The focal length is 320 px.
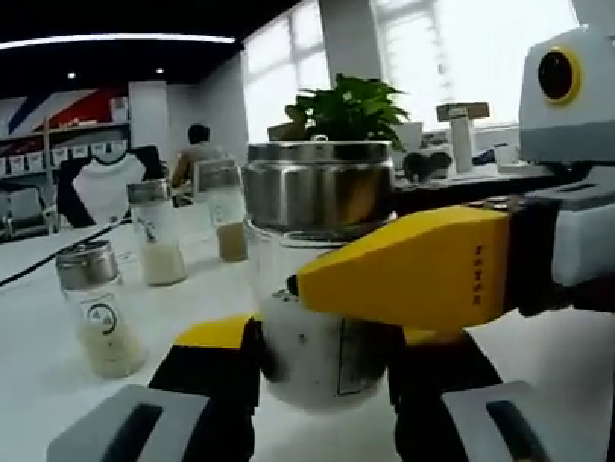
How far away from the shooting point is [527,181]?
112 millimetres

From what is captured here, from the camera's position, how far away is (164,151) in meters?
4.616

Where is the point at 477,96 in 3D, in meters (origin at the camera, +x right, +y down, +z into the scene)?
(1.255, -0.947, 1.948)

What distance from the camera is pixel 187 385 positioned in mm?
73

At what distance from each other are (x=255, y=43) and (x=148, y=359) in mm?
4334

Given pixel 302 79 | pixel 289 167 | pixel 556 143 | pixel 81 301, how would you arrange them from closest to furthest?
pixel 289 167, pixel 556 143, pixel 81 301, pixel 302 79

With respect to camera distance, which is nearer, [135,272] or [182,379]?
[182,379]

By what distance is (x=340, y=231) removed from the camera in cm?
7.7

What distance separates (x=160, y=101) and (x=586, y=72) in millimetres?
5486

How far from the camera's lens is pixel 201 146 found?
271.1cm

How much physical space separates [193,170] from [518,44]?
274.5 centimetres

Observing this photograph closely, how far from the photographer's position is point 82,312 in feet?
0.512

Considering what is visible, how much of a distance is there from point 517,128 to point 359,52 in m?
1.557

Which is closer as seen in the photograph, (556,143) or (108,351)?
(556,143)

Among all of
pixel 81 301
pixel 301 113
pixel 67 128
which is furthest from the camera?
pixel 67 128

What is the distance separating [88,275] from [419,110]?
8.529 feet

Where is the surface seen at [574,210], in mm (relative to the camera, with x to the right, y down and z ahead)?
(64, -2, 57)

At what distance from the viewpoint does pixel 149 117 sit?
14.446 feet

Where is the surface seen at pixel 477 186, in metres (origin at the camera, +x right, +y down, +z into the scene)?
(0.068, -0.016, 0.115)

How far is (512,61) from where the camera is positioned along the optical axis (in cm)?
165.5

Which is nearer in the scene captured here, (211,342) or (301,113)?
(211,342)

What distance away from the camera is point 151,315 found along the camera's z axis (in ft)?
0.883

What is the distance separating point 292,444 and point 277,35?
4040 mm
